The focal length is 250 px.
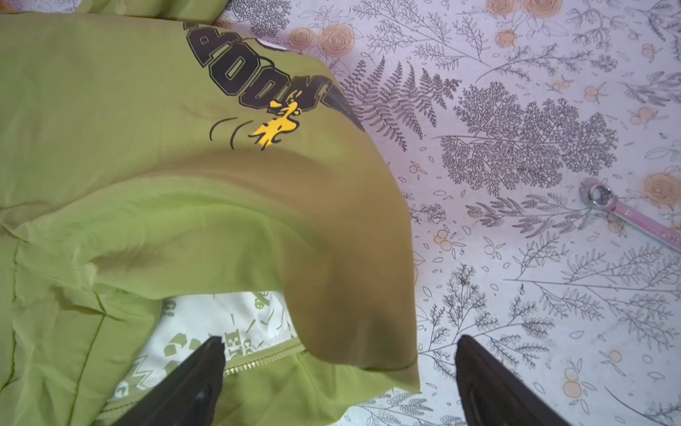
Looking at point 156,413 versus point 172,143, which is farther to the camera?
point 172,143

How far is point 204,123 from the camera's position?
0.19 m

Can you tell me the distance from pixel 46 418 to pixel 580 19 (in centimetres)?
53.6

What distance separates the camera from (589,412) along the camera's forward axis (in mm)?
200

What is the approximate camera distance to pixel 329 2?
28.5 cm

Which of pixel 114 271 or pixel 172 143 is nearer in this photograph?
pixel 114 271

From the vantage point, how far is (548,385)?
0.20 metres

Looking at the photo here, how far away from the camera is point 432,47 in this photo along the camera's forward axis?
26.3 centimetres

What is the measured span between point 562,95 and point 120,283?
1.253 feet

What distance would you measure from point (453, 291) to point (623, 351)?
5.24 inches

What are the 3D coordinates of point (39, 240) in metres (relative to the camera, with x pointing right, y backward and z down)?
(-0.202, -0.170, 0.017)

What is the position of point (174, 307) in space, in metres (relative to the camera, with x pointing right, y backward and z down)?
(-0.134, -0.206, 0.071)

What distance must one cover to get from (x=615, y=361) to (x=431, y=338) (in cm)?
14.1

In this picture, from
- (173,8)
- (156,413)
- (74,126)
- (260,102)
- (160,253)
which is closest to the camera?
(156,413)

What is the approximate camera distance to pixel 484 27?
26.1 cm

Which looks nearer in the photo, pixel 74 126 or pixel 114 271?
pixel 114 271

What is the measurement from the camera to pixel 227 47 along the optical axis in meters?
0.20

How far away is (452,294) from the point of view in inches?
8.76

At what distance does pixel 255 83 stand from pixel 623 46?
348mm

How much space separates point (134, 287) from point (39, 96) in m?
0.21

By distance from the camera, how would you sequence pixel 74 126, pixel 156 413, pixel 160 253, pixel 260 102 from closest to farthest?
pixel 156 413
pixel 160 253
pixel 260 102
pixel 74 126

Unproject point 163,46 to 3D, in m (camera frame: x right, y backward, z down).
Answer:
(-0.150, -0.213, -0.133)

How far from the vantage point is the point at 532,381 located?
20.7cm
